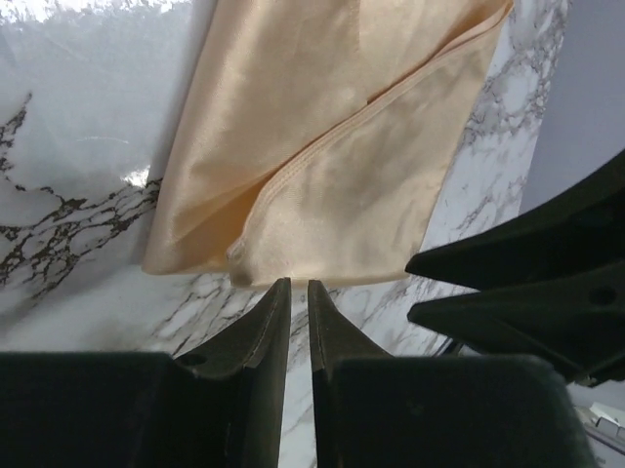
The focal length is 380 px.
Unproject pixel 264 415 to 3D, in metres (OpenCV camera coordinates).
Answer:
(-0.012, 0.040, 0.086)

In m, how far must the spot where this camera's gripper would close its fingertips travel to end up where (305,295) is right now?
0.099

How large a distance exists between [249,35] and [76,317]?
0.122 m

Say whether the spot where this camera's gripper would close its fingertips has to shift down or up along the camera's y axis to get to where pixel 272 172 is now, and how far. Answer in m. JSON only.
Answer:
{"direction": "up", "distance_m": 0.050}

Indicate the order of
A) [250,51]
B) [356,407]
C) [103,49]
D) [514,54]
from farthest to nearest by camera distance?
[514,54] > [250,51] > [103,49] > [356,407]

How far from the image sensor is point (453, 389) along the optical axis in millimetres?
32

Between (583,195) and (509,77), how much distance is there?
0.262m

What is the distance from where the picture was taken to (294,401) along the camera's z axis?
0.284m

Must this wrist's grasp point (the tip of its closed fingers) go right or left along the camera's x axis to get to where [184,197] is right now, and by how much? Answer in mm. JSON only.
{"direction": "left", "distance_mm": 44}

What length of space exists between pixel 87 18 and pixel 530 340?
0.695 feet

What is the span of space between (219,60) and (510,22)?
322mm

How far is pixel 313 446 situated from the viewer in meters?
0.339

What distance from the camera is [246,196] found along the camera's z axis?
0.569ft

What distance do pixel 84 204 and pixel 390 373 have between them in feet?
0.429

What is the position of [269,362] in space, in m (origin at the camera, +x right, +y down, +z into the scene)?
(-0.011, 0.030, 0.094)

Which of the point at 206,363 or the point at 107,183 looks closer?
the point at 206,363

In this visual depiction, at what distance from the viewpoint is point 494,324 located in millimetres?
177

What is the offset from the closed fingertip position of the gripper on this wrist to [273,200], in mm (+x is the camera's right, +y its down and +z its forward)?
(-13, -37, 32)

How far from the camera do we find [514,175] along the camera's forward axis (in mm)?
529

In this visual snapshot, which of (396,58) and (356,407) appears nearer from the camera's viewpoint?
(356,407)

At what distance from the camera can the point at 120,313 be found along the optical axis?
0.153 meters

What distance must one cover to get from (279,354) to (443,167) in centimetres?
24.3

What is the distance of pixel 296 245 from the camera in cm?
19.8

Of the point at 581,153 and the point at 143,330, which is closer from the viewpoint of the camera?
the point at 143,330

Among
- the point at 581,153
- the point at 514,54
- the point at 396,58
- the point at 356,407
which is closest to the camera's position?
the point at 356,407

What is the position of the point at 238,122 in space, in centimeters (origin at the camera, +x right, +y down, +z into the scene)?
(-3.1, -4.7, 15.3)

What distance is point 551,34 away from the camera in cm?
44.3
